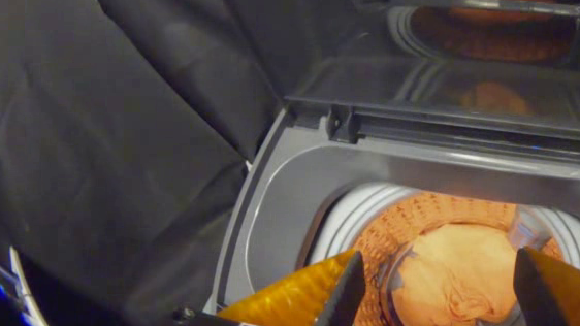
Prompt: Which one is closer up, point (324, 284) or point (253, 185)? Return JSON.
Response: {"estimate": "point (324, 284)"}

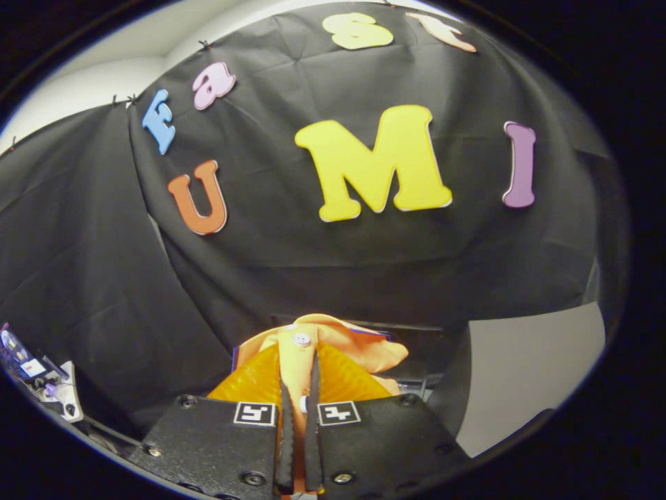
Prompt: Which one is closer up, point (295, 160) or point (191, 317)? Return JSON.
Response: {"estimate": "point (295, 160)"}

